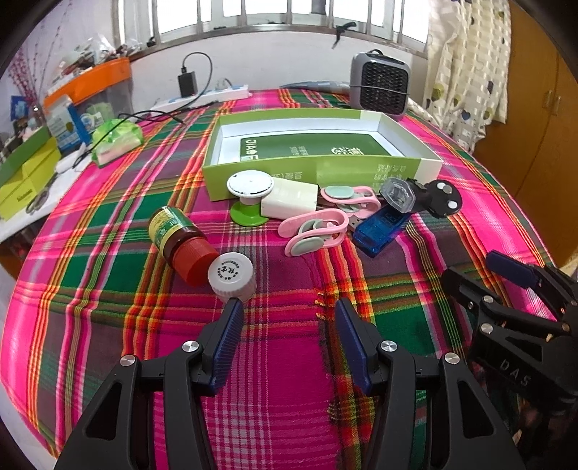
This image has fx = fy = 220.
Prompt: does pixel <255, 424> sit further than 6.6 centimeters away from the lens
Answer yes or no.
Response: yes

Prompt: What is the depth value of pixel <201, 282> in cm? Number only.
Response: 12.5

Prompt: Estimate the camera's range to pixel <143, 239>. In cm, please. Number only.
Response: 16.1

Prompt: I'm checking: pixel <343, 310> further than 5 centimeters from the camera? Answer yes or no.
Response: yes

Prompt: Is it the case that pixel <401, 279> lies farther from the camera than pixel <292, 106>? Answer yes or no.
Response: no

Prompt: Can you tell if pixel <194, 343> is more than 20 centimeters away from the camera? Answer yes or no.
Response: no

